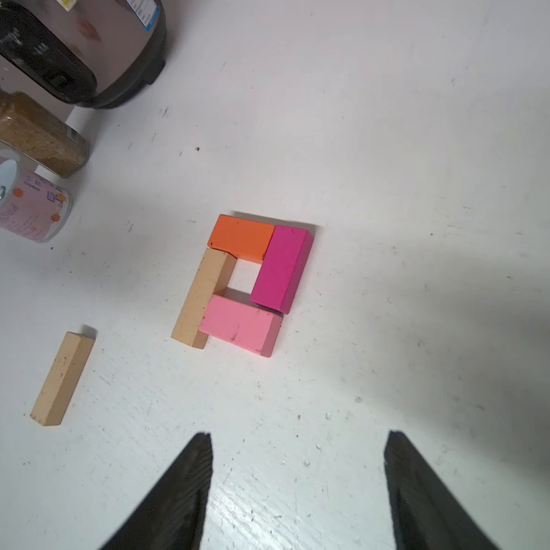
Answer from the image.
the pink can left-right offset from the fingertips (mm; positive means left)	+318
fingertip plane to the light pink block at pixel (243, 325) (mm)	122
the orange block at pixel (240, 237) left-right relation to gripper	left
fingertip-to-light pink block at pixel (243, 325) lateral offset (mm; count left as positive)	+41
forward distance from the jaw tips along the gripper's axis to the orange block at pixel (240, 237) (mm)	176
